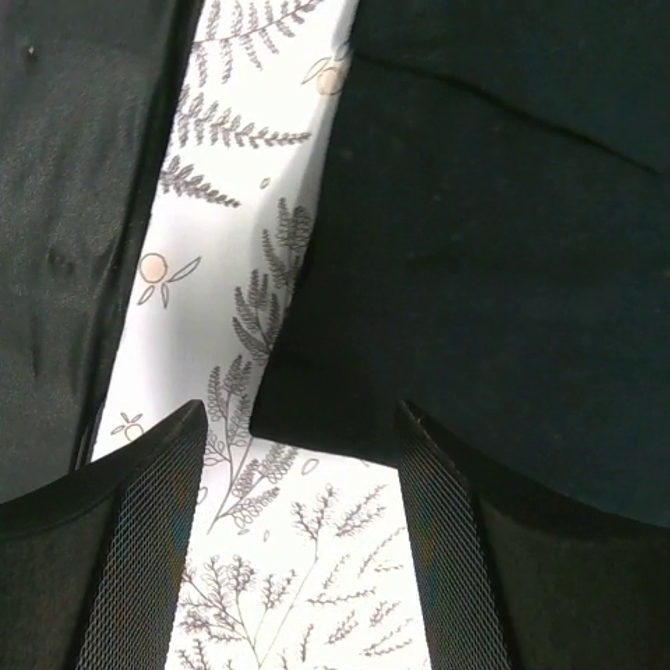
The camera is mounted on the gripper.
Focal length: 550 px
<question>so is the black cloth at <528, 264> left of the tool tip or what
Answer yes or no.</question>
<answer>no</answer>
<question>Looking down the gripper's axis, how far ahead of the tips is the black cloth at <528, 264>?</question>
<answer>About 49 mm.</answer>
